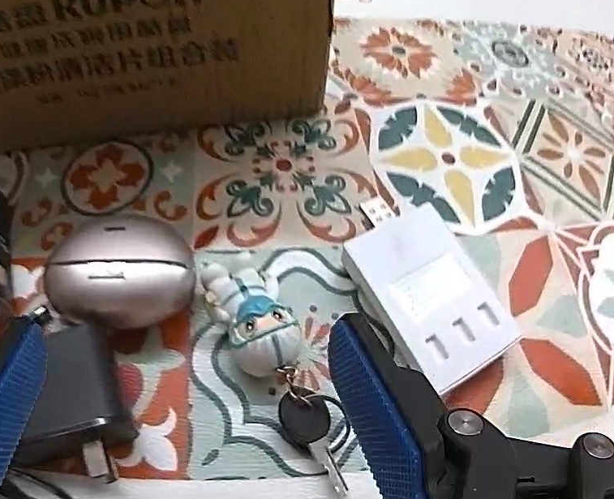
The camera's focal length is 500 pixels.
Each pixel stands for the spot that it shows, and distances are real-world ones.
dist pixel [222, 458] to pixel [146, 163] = 153 mm
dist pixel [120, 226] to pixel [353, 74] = 181 mm
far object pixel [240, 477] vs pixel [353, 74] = Pixel [353, 74]
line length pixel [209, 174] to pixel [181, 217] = 30 mm
